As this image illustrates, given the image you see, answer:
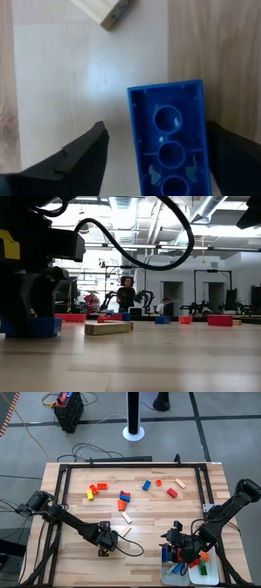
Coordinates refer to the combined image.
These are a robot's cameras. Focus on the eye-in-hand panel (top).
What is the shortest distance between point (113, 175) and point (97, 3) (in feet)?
0.283

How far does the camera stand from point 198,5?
0.314ft

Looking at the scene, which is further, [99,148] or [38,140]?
[38,140]

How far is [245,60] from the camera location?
0.314 feet

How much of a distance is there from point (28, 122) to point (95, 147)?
0.054m

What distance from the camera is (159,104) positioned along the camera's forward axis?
0.273 ft

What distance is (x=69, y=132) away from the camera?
113mm

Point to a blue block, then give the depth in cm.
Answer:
(171,148), 8.5 cm

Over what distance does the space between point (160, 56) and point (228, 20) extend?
36mm

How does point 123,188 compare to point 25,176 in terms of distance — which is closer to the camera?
point 25,176

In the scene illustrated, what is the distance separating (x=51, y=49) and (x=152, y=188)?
0.084 meters

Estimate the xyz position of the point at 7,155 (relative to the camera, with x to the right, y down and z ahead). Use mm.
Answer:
(-71, 33, 120)

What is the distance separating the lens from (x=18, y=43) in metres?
0.110

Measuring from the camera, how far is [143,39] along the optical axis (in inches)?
3.98

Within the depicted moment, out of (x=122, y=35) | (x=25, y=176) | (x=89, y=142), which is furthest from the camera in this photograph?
(x=122, y=35)

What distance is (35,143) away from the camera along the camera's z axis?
116 millimetres

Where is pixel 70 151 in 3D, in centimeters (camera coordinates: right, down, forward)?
(-2.1, 1.9, 7.4)

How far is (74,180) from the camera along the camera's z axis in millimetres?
63
